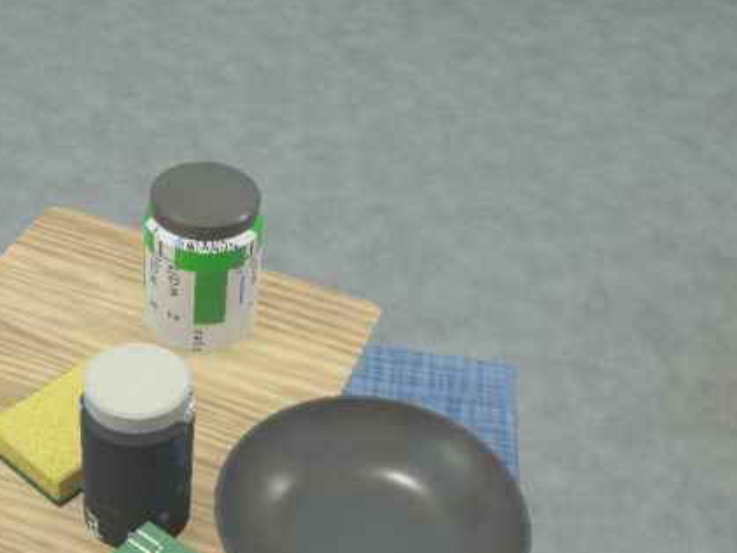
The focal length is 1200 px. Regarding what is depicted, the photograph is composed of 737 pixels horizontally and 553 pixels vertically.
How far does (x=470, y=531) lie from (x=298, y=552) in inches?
4.05

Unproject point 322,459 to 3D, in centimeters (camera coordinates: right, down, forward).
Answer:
(-2.8, 11.3, 74.0)

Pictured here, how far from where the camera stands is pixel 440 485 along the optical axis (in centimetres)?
73.6

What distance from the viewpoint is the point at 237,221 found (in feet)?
2.479

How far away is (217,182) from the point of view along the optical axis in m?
0.783

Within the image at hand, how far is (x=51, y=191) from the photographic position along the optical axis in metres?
2.142

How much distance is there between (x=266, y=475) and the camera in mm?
717

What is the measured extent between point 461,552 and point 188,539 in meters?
0.160

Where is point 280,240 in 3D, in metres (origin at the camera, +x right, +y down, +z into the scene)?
(-0.155, -0.063, 2.113)

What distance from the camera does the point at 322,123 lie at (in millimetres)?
2431

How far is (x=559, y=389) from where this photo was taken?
190.4 cm

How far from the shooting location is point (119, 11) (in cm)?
269.8

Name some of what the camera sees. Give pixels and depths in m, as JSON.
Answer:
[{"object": "jar", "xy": [137, 441], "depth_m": 0.620}, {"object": "bowl", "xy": [372, 520], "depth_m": 0.718}]
